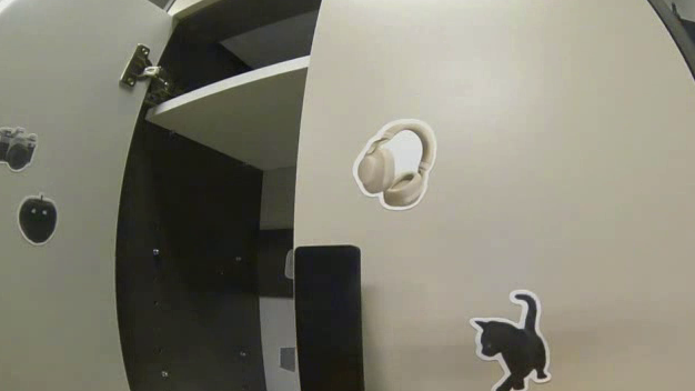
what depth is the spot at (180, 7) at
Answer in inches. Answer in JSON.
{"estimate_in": 14.4}

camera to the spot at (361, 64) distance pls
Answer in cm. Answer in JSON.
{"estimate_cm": 21.7}

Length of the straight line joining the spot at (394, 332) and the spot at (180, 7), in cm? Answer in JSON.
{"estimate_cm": 48.7}

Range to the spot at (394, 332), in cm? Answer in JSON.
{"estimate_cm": 16.2}

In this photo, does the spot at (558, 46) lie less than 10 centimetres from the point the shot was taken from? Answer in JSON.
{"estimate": false}

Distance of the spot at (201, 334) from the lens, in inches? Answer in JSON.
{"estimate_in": 15.6}

